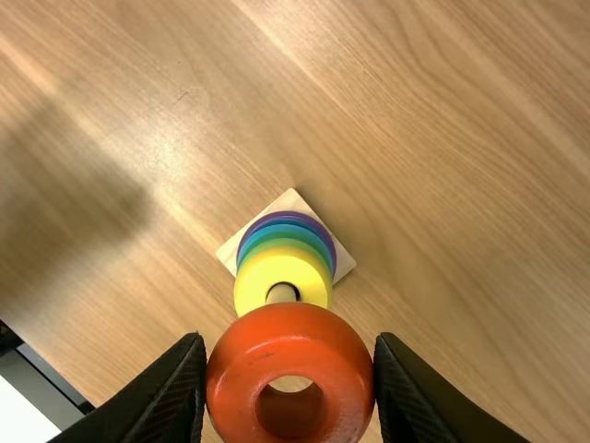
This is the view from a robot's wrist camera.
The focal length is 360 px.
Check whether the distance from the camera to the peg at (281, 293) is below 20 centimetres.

Yep

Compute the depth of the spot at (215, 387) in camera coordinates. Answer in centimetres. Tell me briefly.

The depth of the spot at (215, 387) is 8.3 centimetres.

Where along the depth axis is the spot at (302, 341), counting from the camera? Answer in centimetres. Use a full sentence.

The photo places the spot at (302, 341) at a depth of 8.0 centimetres.

